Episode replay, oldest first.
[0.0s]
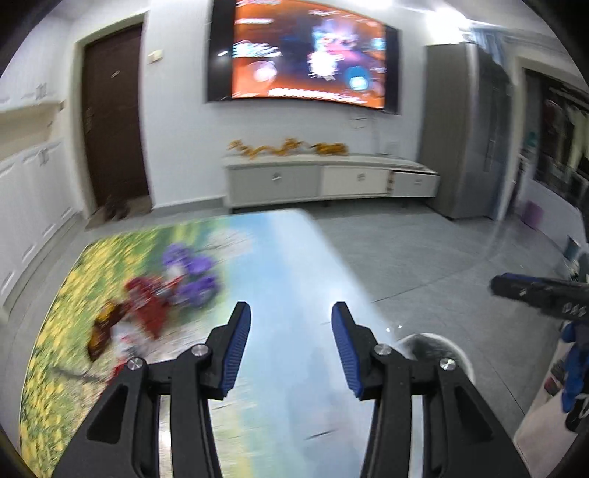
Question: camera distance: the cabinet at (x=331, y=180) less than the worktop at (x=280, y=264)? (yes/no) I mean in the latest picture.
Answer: no

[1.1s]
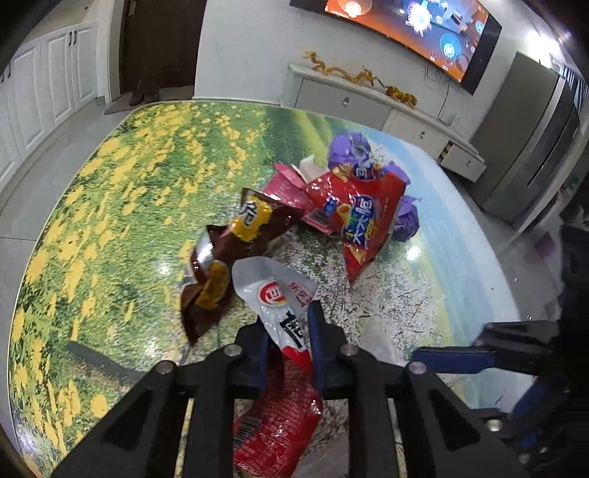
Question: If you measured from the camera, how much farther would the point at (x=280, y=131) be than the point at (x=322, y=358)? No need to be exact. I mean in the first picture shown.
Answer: approx. 1238 millimetres

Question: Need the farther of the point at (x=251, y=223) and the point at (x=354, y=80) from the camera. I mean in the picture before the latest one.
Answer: the point at (x=354, y=80)

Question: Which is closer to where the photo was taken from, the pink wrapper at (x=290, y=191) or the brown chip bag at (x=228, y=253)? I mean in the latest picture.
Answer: the brown chip bag

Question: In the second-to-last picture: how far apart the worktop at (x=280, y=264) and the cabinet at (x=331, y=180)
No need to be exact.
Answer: approx. 1273 millimetres

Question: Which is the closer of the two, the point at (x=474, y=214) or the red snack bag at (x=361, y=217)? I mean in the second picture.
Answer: the red snack bag at (x=361, y=217)

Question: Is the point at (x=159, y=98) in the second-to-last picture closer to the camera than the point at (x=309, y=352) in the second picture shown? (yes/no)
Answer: no

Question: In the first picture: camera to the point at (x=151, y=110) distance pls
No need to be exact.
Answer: approx. 1124 millimetres

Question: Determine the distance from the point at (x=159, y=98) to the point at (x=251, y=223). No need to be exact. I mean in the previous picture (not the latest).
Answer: approx. 1397 millimetres

